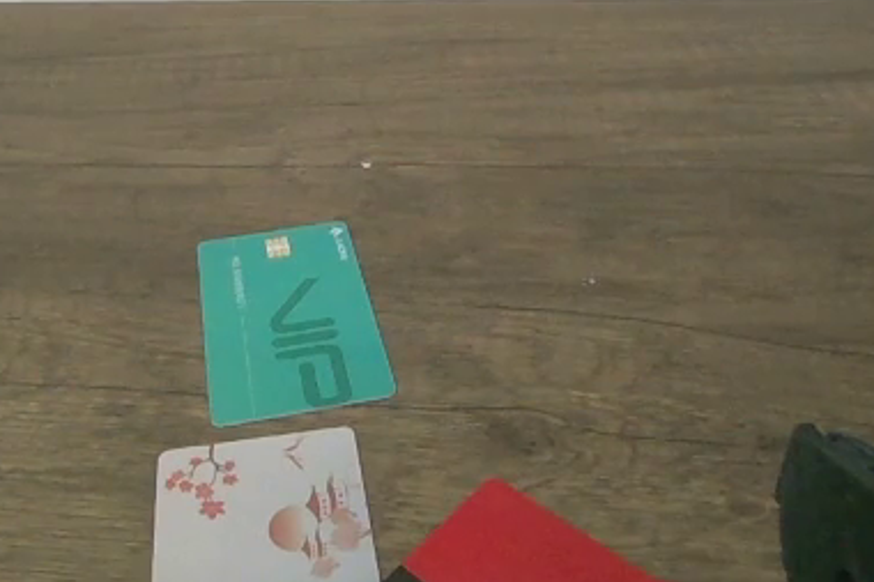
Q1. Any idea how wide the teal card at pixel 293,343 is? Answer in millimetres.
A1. 54 mm.

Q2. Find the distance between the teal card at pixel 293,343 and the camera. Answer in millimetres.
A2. 279 mm.

